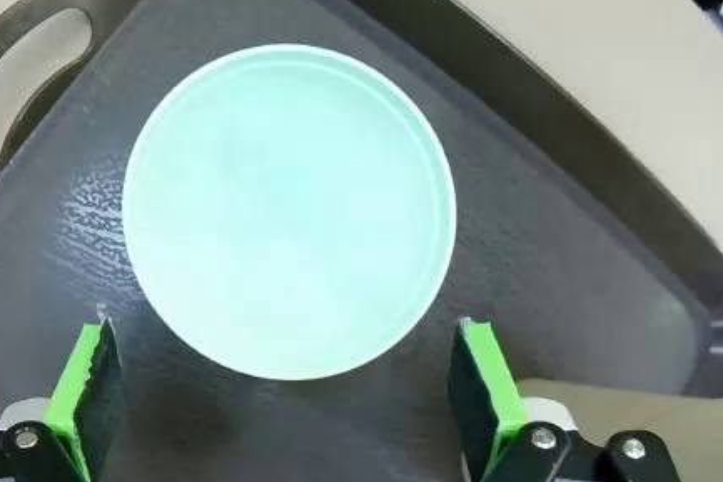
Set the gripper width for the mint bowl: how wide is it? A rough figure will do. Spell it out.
eleven centimetres
